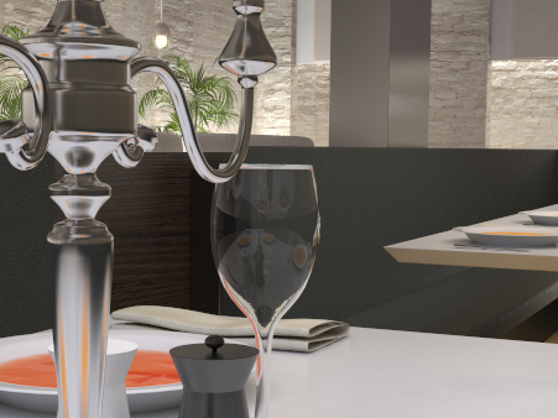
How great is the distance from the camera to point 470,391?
3.61 ft

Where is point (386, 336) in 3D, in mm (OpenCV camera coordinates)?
(139, 165, 1410)

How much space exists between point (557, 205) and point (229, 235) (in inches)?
160

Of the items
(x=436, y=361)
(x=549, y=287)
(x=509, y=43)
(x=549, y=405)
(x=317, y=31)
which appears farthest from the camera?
(x=317, y=31)

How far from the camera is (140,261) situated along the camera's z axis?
279cm

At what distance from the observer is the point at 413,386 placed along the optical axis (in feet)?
3.67

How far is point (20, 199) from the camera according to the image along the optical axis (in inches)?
81.6

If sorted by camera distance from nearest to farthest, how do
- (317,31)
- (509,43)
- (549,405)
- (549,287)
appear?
(549,405) < (549,287) < (509,43) < (317,31)

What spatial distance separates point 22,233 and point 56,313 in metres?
1.66

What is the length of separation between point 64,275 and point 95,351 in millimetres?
36

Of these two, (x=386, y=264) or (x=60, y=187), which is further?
(x=386, y=264)

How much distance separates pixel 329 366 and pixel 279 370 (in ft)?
0.20

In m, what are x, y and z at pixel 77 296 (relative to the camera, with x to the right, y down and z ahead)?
(-0.08, 0.04, 0.46)

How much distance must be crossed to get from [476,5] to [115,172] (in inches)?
373

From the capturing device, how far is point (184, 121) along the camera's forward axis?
547 millimetres

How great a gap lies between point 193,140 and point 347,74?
502 centimetres

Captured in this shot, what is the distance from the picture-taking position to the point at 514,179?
6036mm

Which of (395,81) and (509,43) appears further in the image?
(509,43)

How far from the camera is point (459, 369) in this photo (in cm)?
121

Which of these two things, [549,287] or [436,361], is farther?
[549,287]

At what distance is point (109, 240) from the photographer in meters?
0.47

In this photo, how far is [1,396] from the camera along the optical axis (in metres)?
1.00

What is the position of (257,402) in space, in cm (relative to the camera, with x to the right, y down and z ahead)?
(-2, 15, 86)
